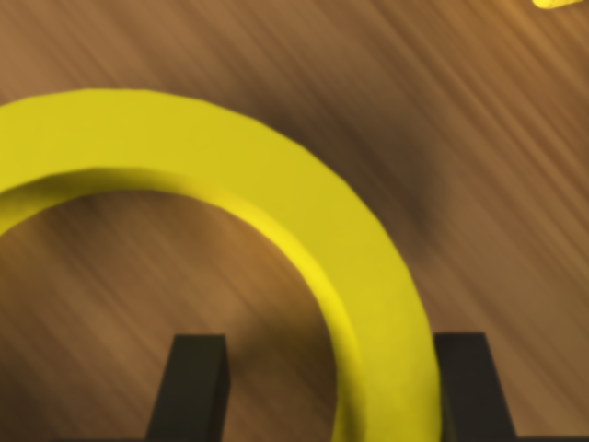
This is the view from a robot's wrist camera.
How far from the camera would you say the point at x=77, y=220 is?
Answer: That's 12.5 centimeters.
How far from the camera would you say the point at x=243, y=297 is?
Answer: That's 12.7 centimeters.
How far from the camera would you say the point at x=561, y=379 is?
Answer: That's 13.4 centimeters.
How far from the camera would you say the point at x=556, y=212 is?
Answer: That's 13.7 centimeters.
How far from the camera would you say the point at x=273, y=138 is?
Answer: That's 10.6 centimeters.
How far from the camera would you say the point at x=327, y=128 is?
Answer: That's 13.3 centimeters.
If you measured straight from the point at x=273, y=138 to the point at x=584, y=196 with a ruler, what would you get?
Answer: 7.3 centimeters
